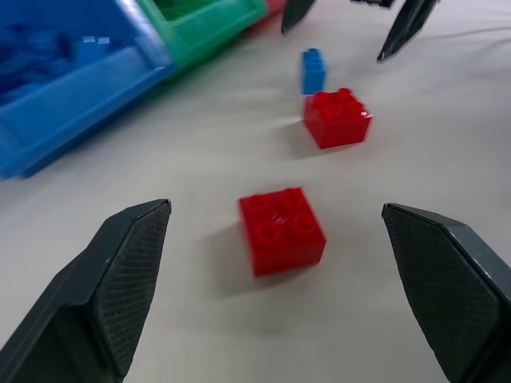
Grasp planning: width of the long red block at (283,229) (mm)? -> 30 millimetres
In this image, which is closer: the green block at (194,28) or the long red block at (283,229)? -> The long red block
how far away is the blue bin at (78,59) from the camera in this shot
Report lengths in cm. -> 21.4 centimetres
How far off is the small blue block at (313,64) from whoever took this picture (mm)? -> 230 millimetres
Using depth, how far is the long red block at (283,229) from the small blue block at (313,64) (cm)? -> 14.7 centimetres
